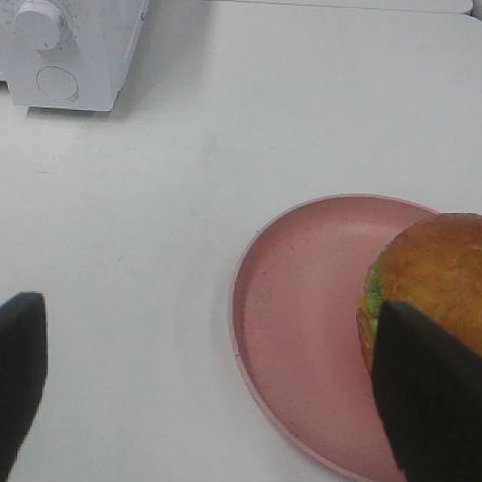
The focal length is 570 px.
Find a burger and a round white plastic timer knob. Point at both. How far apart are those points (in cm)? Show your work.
Burger: at (464, 268), depth ≈ 31.4 cm
Round white plastic timer knob: at (39, 24), depth ≈ 43.9 cm
Offset in the image plane ≈ 31.9 cm
Depth offset = 43.9 - 31.4 = 12.5 cm
Distance = √(offset in the image plane² + depth offset²) = √(31.9² + 12.5²) = 34.3 cm
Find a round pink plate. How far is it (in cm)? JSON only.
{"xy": [301, 271], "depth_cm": 42.2}
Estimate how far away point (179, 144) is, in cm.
51.6
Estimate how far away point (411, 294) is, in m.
0.328
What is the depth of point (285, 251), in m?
0.431
